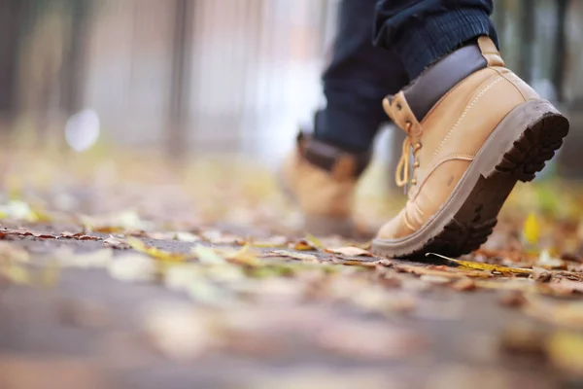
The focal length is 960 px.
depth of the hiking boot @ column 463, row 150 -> ~109.2 centimeters.
